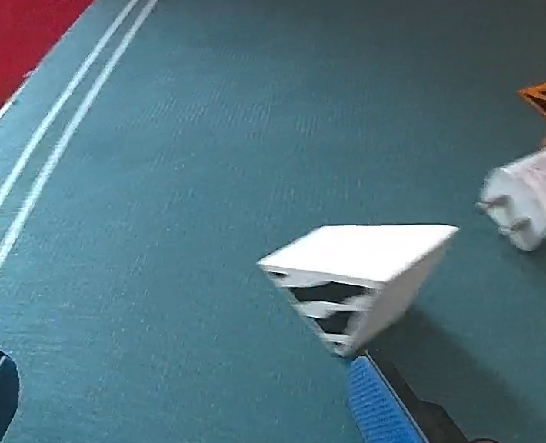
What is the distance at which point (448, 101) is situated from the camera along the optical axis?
23.3cm

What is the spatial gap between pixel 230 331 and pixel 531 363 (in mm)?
101

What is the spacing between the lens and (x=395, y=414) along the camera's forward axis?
0.300 feet

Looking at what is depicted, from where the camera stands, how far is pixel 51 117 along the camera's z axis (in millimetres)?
205

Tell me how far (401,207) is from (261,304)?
0.229 feet

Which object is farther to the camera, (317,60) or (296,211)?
(317,60)

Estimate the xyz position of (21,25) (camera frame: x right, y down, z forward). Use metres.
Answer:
(-0.367, -0.301, 0.596)

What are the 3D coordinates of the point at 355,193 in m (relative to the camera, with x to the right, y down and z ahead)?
(0.032, -0.011, 0.182)

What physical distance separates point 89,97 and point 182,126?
0.184ft

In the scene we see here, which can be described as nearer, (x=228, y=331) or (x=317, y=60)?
(x=228, y=331)

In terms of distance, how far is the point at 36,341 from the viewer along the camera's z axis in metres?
0.130

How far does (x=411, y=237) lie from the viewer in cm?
11.9

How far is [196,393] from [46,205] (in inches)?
3.76

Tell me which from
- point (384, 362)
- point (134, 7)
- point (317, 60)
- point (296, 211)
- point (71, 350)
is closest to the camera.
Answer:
point (384, 362)

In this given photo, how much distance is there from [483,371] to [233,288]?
0.085 meters

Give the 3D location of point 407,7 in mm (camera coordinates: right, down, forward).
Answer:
(105, -155, 316)

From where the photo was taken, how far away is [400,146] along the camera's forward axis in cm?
20.4

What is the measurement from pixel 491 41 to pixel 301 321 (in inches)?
10.33

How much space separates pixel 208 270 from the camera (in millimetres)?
153

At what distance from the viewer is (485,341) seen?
142 millimetres

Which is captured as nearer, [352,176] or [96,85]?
[352,176]

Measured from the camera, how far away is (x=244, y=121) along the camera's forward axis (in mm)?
208

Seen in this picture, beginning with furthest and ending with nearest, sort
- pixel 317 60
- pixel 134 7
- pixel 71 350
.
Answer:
pixel 134 7 > pixel 317 60 > pixel 71 350
